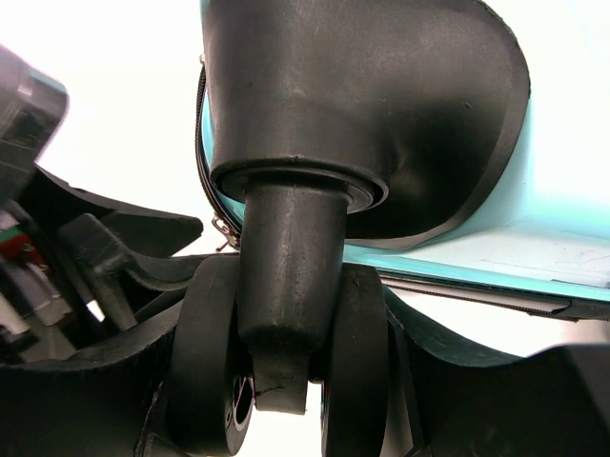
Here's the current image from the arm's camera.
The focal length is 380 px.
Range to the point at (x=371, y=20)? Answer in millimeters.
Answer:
86 mm
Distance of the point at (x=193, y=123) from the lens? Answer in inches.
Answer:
12.2 in
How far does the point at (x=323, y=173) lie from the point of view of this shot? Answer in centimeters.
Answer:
8.4 cm
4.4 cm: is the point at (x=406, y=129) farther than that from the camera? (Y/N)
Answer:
Y
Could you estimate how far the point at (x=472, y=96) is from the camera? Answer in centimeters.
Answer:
9.7 cm
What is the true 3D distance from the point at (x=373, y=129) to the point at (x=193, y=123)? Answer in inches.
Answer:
10.1 in
